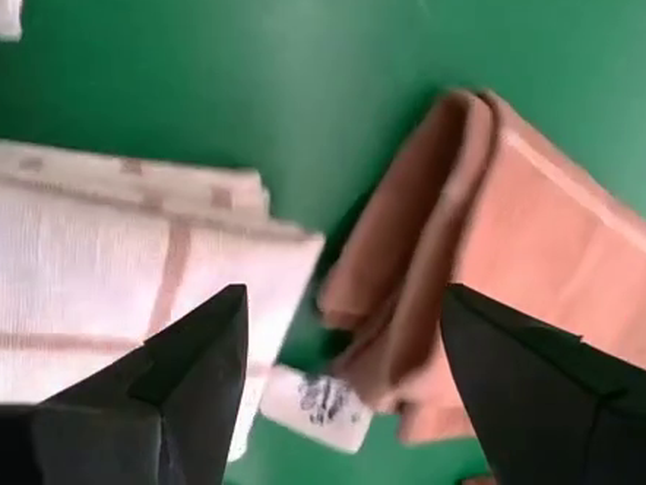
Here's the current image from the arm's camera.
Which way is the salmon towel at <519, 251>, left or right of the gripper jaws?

right

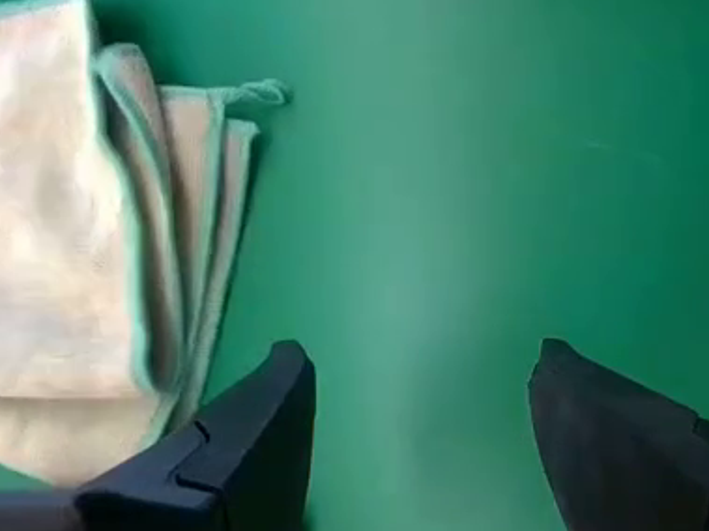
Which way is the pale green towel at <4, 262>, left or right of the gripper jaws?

left

